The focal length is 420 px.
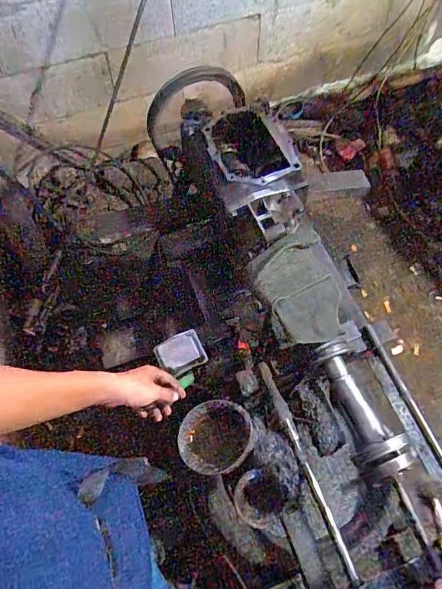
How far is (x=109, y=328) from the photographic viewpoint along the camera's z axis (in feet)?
4.78

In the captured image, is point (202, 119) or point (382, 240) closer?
point (202, 119)

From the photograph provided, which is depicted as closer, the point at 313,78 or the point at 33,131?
the point at 33,131

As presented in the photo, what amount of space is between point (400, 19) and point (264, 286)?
5.434ft

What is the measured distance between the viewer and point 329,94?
1.87 m

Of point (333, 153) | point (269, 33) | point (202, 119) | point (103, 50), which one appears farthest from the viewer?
point (333, 153)

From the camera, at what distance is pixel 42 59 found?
135.0 cm

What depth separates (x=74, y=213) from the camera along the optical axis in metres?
1.69

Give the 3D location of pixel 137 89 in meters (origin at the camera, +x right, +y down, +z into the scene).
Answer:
(-0.300, -0.736, 1.507)

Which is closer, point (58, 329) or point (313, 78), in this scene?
point (58, 329)

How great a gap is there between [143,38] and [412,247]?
1.18 metres

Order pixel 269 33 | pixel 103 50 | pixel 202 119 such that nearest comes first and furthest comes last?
pixel 202 119, pixel 103 50, pixel 269 33

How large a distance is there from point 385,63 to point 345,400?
1.75m

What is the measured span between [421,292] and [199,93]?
3.610 ft

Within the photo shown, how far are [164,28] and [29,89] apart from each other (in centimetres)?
49.7

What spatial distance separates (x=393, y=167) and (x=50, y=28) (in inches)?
51.70

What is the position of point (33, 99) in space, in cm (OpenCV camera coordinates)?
(-63.9, -66.4, 143.4)

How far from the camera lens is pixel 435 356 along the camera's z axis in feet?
4.79

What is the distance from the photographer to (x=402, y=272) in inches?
61.53

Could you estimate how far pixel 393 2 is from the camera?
1.65 meters

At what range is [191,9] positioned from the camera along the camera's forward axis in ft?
4.45

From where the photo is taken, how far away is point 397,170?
168.5 centimetres

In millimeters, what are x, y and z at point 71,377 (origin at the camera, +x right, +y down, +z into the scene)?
(-186, 103, 525)
